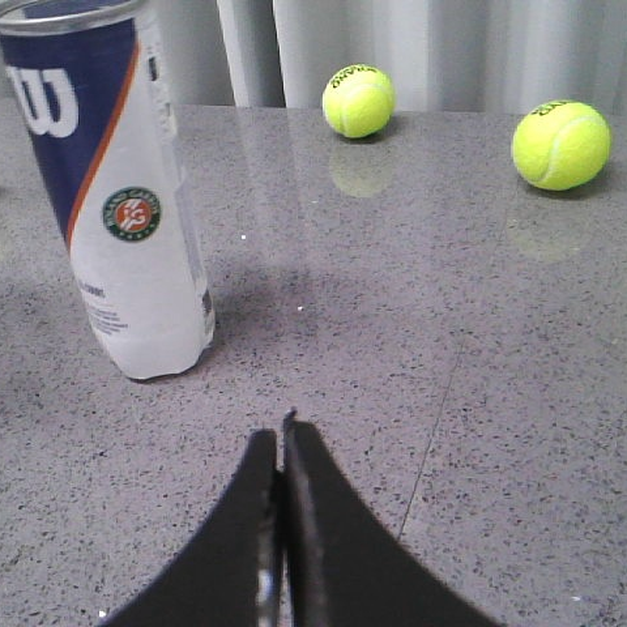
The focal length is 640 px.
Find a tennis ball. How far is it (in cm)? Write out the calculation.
Pixel: (562, 140)
Edge pixels: (561, 99), (561, 190)
Span in pixels = 190 − 99 = 91 px
Physical span ≈ 6.4 cm
Distance from the camera = focal length × physical span ÷ span in pixels = 640 × 6.4 ÷ 91 = 45.0 cm
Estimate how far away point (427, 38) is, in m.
0.620
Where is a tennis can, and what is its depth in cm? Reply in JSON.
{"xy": [84, 59], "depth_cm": 26.1}
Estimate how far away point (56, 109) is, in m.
0.271
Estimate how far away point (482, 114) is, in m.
0.631
